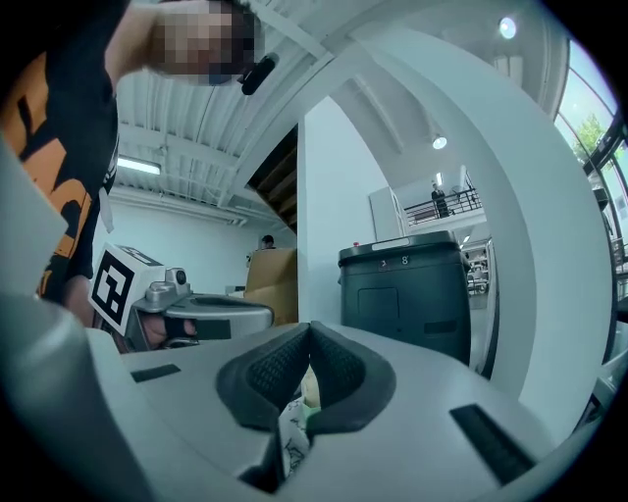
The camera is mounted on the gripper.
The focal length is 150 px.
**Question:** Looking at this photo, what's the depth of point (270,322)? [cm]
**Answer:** 14

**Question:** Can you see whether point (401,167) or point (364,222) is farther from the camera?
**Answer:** point (401,167)

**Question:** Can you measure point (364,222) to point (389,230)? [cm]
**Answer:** 30

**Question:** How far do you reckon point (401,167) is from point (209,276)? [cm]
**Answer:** 692

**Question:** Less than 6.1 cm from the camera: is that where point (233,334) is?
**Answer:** no

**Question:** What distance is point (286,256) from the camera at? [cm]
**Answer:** 86

